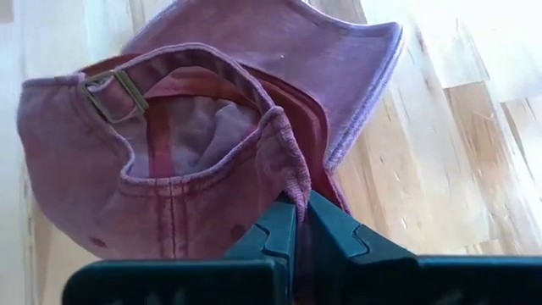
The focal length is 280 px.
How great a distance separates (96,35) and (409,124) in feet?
0.81

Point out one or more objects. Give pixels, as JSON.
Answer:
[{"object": "strap buckle", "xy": [118, 89]}]

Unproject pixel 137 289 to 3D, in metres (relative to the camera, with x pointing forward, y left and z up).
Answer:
(0.035, 0.018, -0.017)

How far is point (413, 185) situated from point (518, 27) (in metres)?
0.18

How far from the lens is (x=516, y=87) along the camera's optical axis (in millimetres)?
225

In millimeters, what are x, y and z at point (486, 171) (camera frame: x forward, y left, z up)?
(208, -160, -13)

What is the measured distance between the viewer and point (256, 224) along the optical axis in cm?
7.4

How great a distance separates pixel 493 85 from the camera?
0.736 ft

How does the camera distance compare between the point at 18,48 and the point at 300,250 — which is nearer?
the point at 300,250

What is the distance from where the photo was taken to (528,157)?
0.21 meters

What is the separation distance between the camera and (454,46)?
9.02 inches

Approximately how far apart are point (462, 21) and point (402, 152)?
5.29 inches

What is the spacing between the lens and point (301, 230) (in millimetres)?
90

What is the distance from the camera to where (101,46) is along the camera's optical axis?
0.665 ft

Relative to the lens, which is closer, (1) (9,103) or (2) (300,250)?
(2) (300,250)

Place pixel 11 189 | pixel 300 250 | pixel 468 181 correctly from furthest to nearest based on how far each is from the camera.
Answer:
pixel 468 181 → pixel 11 189 → pixel 300 250

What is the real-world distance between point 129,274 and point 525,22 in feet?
1.11

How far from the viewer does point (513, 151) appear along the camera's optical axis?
21.3cm
